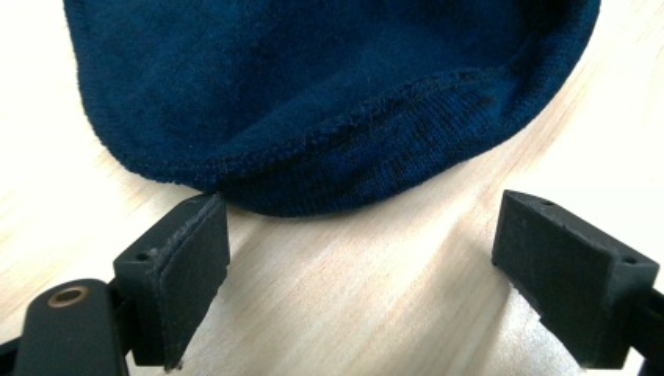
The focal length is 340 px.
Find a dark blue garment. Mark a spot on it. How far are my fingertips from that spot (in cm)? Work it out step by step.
Where the fingertips would meet: at (361, 210), depth ≈ 11.4 cm
Dark blue garment: at (301, 105), depth ≈ 10.1 cm
Ahead = object depth - fingertip depth = 10.1 - 11.4 = -1.3 cm
Right of the fingertips ≈ -1.9 cm
Down from the fingertips ≈ -3.2 cm
Distance = √(ahead² + right² + down²) = √((-1.3)² + (-1.9)² + (-3.2)²) = 3.9 cm
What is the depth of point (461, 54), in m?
0.113
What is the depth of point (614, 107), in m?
0.126
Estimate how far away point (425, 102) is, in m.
0.088
